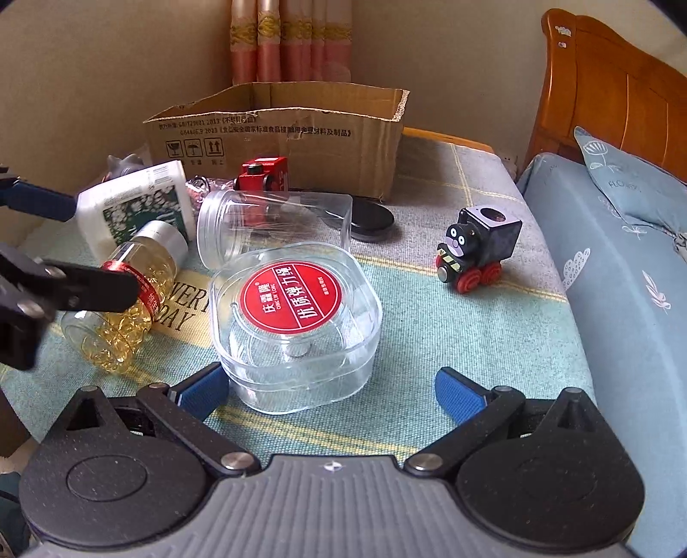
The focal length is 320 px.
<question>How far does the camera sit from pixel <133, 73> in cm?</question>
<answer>The camera is 34.6 centimeters from pixel <133, 73>.</answer>
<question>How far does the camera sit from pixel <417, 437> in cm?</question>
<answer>The camera is 13.1 centimeters from pixel <417, 437>.</answer>
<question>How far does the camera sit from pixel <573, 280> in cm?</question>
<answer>The camera is 60.0 centimeters from pixel <573, 280>.</answer>
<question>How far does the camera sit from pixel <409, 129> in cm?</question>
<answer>The camera is 45.6 centimeters from pixel <409, 129>.</answer>
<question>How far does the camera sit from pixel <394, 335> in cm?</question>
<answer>The camera is 17.3 centimeters from pixel <394, 335>.</answer>
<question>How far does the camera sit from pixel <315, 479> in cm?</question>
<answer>The camera is 5.2 centimeters from pixel <315, 479>.</answer>
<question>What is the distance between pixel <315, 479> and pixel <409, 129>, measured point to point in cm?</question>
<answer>Approximately 51.8 centimeters.</answer>
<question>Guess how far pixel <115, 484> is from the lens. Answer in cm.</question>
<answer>Estimated at 4.1 centimeters.</answer>
